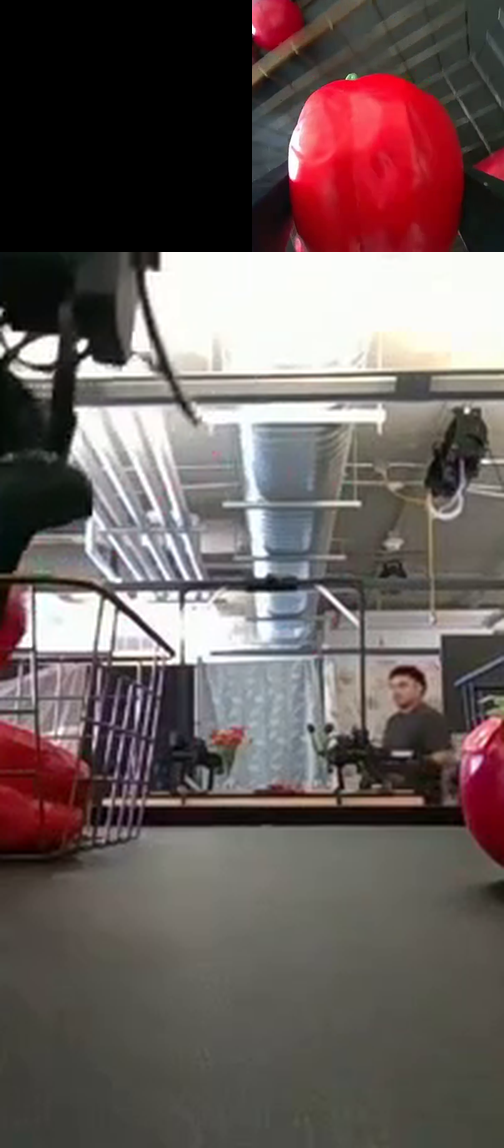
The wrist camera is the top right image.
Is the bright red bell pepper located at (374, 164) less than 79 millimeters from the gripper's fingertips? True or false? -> true
